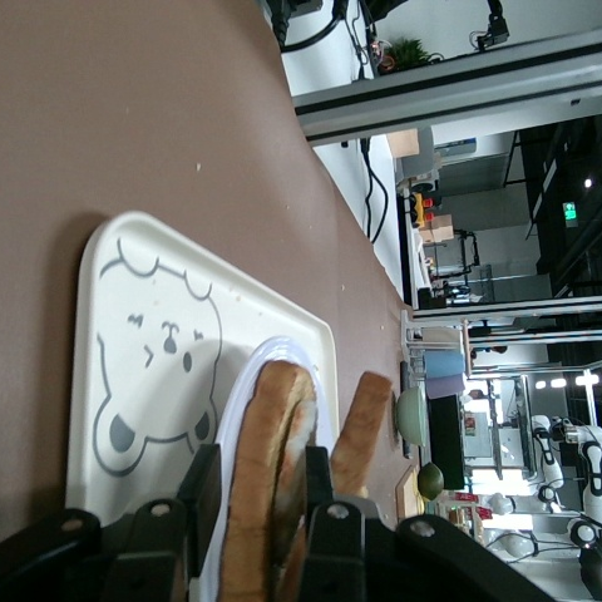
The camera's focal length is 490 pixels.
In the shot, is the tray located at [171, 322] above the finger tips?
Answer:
yes
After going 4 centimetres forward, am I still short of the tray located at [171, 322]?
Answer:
yes
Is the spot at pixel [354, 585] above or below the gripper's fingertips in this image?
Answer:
below
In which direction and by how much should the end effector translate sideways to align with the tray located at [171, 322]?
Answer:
left by 0.052 metres
